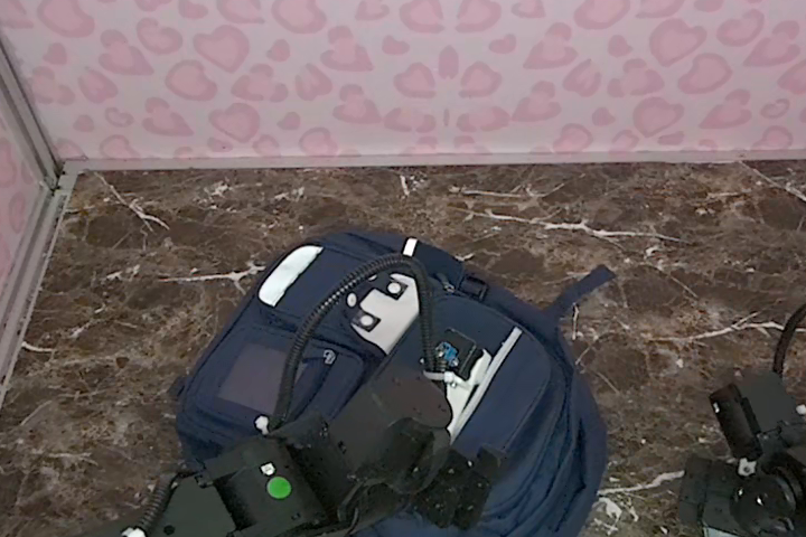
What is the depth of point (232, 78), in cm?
115.6
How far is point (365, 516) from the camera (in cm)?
58.3
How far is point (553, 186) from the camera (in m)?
1.205
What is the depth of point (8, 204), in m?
1.185
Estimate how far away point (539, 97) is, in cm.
118.5
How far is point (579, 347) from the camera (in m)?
1.029
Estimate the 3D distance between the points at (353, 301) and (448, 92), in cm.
38.6
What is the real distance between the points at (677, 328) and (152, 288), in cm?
67.5
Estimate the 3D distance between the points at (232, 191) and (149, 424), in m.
0.369
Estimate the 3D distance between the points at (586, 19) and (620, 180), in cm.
24.6
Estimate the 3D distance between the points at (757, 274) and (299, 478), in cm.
77.3
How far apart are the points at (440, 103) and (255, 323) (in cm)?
43.0
